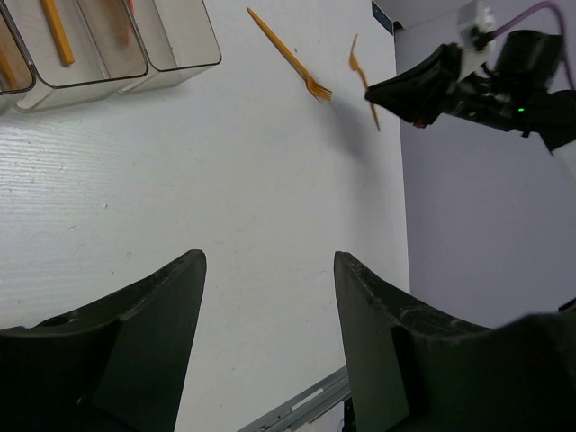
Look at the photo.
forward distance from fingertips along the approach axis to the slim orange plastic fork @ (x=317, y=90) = 41.3 cm
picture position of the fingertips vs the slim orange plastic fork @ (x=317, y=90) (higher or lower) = lower
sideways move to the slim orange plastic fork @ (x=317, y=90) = right by 5.7 cm
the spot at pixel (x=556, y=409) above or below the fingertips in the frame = below
